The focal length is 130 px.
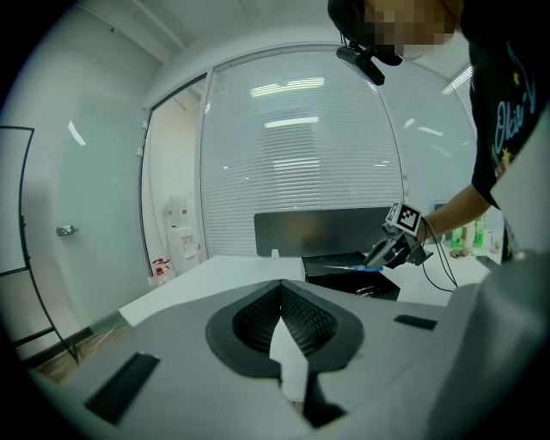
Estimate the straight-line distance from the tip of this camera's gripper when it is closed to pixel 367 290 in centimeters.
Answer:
39.9

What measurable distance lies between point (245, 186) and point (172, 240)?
1.578 m

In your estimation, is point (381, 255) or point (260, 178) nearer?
point (381, 255)

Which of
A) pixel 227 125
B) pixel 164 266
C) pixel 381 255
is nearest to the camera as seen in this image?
pixel 381 255

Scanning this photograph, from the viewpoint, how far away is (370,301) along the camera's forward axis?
2.41 inches

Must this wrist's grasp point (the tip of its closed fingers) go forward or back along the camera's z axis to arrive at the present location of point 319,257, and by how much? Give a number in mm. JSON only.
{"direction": "forward", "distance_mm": 384}

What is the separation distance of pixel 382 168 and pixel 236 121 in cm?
92.7

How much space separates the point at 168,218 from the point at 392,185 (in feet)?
7.936

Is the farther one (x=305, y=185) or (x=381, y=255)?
(x=305, y=185)

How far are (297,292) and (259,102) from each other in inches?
39.52

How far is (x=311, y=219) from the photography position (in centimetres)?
63.3

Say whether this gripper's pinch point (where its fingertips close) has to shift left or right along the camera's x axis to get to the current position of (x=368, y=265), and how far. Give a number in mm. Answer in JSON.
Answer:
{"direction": "right", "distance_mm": 220}

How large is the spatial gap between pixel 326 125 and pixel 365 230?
0.617 metres

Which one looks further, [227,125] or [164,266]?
[164,266]

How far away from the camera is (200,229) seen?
0.777 meters

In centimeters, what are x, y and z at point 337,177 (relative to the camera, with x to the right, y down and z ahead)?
(31.5, -20.9, 63.7)

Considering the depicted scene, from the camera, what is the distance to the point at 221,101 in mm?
719

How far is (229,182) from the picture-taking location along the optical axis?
735 millimetres

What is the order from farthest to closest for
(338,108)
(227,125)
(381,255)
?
(227,125) > (338,108) > (381,255)

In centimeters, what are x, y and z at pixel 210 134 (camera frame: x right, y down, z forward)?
(-46.3, -56.6, 74.1)

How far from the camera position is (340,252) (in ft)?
2.039

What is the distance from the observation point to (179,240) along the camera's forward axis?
1.475 m

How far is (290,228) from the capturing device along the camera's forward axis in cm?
65.5

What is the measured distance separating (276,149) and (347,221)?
54.1 centimetres

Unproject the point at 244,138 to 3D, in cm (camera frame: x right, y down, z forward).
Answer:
(-20.2, -47.5, 70.6)

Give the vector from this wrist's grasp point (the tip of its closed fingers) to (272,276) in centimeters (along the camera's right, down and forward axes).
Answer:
(-2.8, 19.0, 39.2)

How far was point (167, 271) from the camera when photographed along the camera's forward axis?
106.0 centimetres
